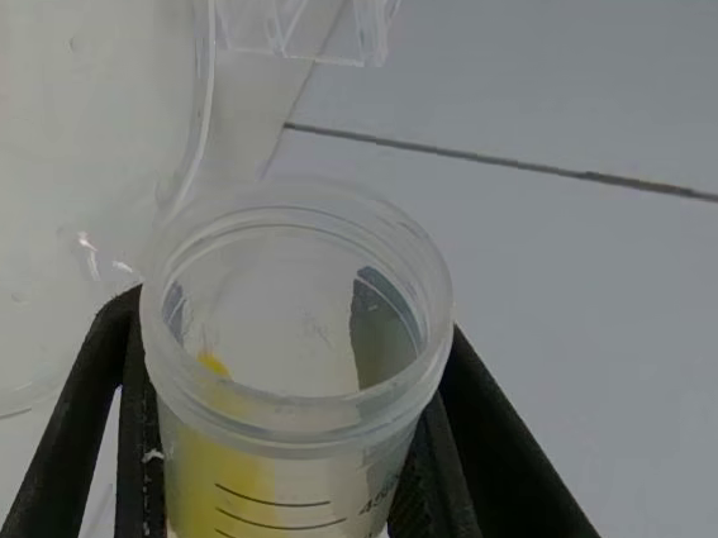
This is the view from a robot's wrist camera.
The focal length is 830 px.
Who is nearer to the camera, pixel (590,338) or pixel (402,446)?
pixel (402,446)
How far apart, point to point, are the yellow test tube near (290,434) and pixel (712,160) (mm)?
365
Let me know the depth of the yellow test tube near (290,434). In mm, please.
88
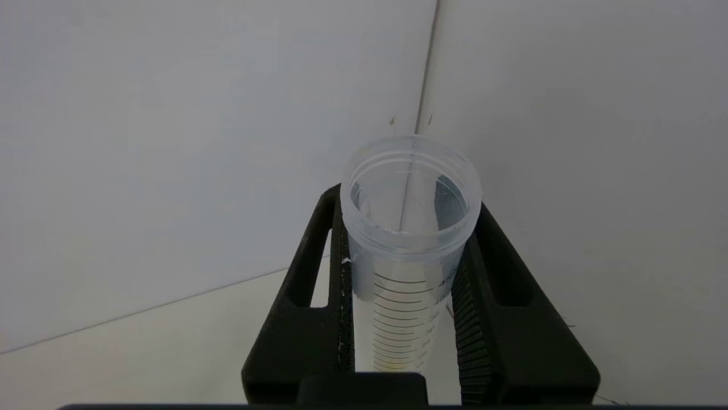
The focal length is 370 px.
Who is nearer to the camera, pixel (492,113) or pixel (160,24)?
pixel (160,24)
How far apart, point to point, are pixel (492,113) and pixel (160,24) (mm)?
149
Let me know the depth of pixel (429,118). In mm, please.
233
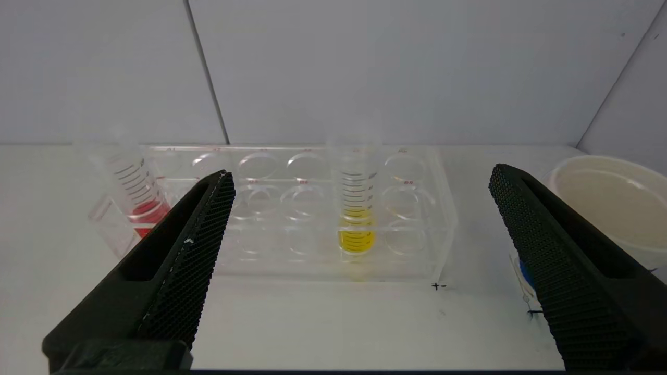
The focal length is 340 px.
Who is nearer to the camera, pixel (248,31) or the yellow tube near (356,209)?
yellow tube near (356,209)
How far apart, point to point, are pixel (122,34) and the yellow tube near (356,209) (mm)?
273
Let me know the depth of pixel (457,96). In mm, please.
342
